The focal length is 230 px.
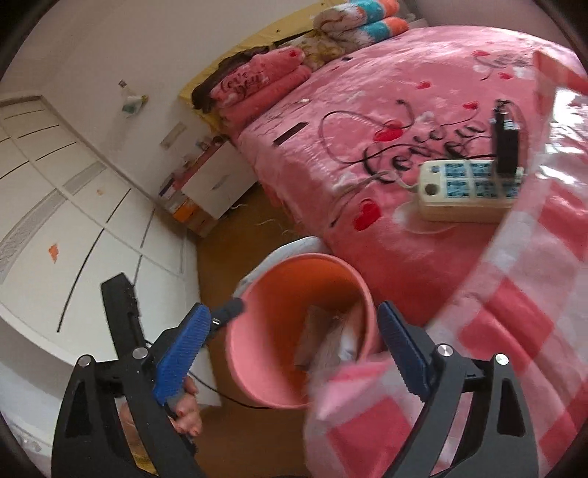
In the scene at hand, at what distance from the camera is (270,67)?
1.057 metres

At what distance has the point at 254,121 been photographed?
4.054 ft

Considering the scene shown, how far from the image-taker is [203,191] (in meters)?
1.538

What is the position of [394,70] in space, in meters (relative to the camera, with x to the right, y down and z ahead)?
(0.368, -0.643, 0.600)

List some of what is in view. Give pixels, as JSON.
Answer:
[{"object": "red-checked tablecloth", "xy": [521, 331]}]

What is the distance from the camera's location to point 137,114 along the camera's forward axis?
1.292 metres

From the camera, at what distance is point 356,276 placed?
24.7cm

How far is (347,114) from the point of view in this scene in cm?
59.3

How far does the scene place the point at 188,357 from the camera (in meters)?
0.082

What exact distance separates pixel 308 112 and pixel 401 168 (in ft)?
1.989

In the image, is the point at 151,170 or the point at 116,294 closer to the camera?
the point at 116,294

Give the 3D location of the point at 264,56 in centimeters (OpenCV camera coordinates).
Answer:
(-19.4, -116.0, 104.4)

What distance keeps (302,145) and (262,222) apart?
0.815 metres

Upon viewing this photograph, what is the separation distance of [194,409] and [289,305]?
23.9 cm

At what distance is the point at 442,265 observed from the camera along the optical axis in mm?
217

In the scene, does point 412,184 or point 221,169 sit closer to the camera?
point 412,184

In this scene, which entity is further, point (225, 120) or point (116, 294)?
point (225, 120)

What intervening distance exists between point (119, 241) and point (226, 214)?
0.890m
